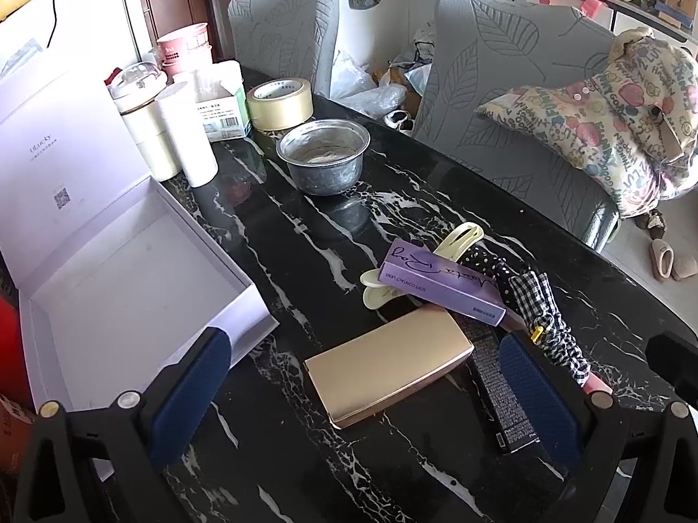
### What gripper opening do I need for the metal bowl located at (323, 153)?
9.4 centimetres.

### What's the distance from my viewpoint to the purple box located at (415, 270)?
20.9 centimetres.

